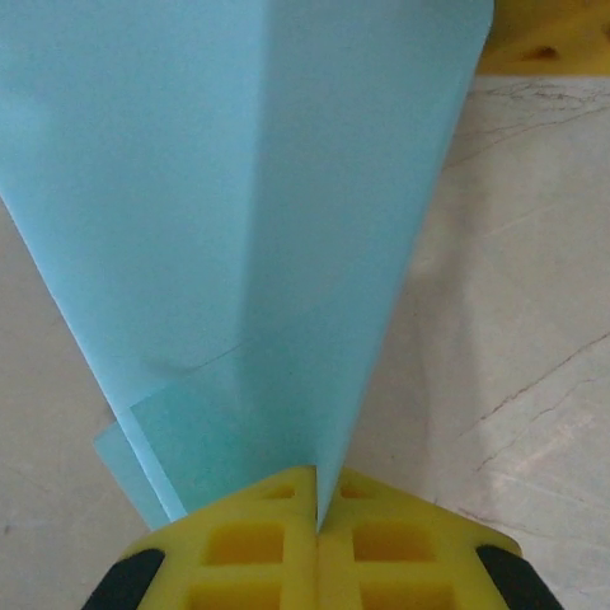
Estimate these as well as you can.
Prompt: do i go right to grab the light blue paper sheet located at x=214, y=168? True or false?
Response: false

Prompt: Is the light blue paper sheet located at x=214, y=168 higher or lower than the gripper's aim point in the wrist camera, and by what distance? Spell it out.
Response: two inches up

